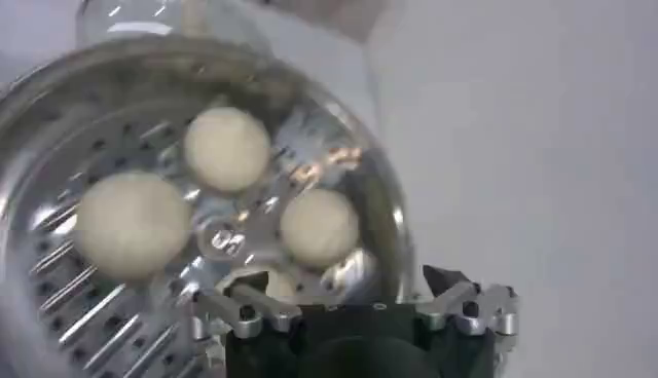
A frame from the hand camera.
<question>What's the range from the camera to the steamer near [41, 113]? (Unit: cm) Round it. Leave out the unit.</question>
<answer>22</answer>
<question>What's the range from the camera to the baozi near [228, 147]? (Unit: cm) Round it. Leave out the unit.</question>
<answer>27</answer>
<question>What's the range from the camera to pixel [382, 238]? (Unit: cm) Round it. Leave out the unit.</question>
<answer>29</answer>
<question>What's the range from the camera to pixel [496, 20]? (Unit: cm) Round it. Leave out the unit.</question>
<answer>47</answer>
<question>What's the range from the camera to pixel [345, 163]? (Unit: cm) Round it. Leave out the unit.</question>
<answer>33</answer>
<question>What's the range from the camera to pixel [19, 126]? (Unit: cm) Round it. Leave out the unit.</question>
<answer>20</answer>
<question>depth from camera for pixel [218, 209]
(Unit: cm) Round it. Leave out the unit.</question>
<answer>30</answer>
